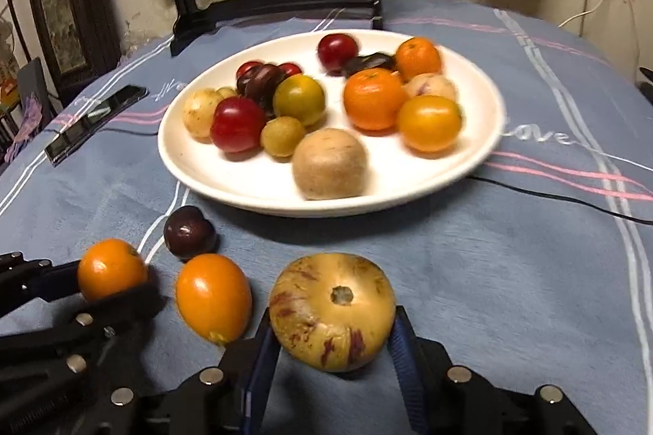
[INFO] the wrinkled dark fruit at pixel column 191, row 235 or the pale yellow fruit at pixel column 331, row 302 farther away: The wrinkled dark fruit
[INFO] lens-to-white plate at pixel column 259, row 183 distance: 18.9 cm
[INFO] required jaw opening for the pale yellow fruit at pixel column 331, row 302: 4.3 cm
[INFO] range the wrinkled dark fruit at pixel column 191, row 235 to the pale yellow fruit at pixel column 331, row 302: 9.4 cm
